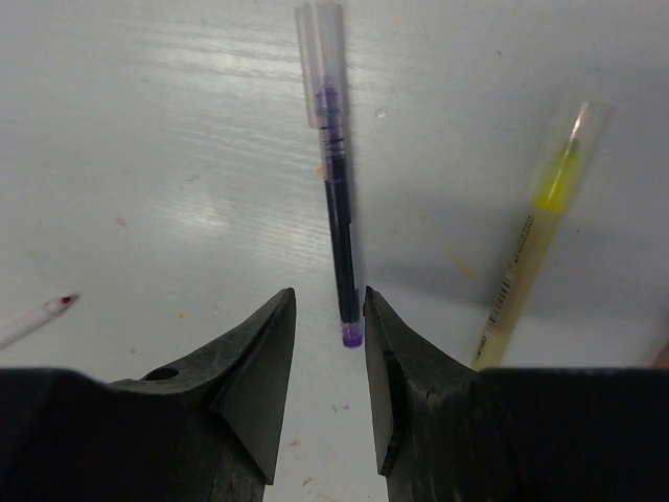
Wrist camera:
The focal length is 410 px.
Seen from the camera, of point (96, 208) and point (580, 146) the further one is point (96, 208).
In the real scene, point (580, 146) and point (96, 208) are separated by 22 centimetres, point to point.
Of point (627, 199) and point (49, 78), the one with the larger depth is point (49, 78).
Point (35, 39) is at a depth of 18 centimetres.
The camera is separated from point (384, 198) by 17 centimetres.
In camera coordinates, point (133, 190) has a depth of 19 centimetres.
